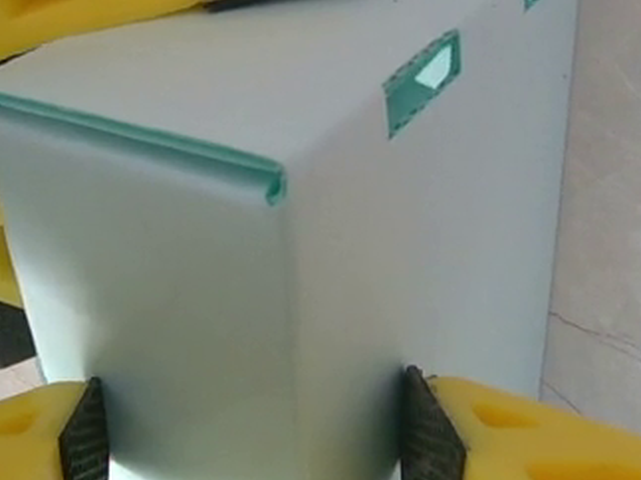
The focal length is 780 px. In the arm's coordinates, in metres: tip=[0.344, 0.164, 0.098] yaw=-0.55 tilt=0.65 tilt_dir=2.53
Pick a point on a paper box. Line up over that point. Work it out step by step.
Paper box: pixel (270, 304)
Where the gripper would land: (253, 419)
Offset right in the image ~ 0.010 m
Offset up in the image ~ 0.027 m
Image right, in the arm's axes = (cos(yaw), sin(yaw)) = (cos(-0.55), sin(-0.55)) = (0.853, -0.523)
Image up, in the arm's axes = (-sin(yaw), cos(yaw)) = (0.523, 0.853)
Move = offset right * image right + offset up * image up = 0.010 * (0.853, -0.523) + 0.027 * (0.523, 0.853) = (0.023, 0.018) m
New position = tip + move = (0.344, 0.164) + (0.023, 0.018) = (0.367, 0.182) m
Length of the move = sqrt(0.023**2 + 0.018**2) = 0.029 m
Lined up to begin with (within 0.02 m)? 0.029 >= 0.02, so no
